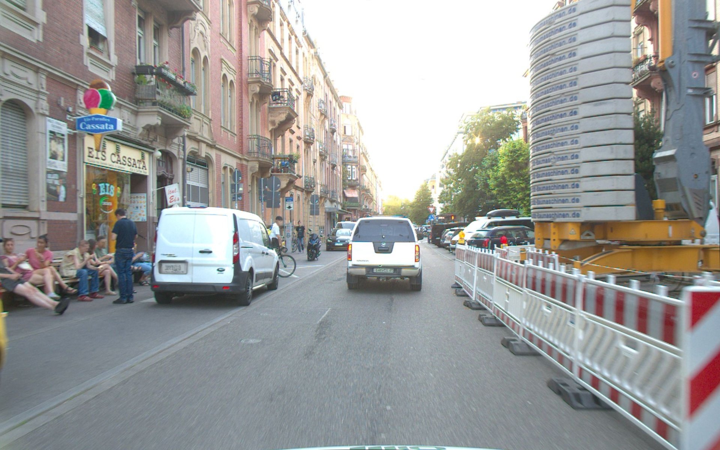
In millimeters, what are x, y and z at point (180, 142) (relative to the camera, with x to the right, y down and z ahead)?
(-6049, -2438, 19702)

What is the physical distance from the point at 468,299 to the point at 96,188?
37.2 feet

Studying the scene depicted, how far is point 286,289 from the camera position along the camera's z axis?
14.9 m

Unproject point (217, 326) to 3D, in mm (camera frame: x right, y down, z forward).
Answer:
(-2298, 1548, 9389)

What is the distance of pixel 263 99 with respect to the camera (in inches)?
1203

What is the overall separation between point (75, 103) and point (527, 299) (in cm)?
1070

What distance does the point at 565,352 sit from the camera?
6231 mm

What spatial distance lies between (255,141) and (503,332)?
2264cm

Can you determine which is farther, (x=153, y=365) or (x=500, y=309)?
(x=500, y=309)

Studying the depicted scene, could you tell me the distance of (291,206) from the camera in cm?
3579

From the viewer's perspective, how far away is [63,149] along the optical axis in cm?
1293

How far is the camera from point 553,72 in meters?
12.3

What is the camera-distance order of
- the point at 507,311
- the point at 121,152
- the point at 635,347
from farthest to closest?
the point at 121,152
the point at 507,311
the point at 635,347

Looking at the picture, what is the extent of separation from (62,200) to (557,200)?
10339 millimetres

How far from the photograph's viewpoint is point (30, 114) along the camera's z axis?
39.0 feet

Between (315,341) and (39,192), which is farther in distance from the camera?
(39,192)

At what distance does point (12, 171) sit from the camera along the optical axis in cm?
1148

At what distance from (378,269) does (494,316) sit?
4.58m

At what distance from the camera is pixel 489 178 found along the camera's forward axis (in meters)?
54.7

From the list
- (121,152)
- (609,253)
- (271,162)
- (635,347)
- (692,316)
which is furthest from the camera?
(271,162)

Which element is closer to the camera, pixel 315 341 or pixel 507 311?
pixel 315 341

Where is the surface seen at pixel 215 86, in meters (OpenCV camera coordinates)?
(-5.87, -5.00, 23.58)

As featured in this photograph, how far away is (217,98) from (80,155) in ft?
35.7
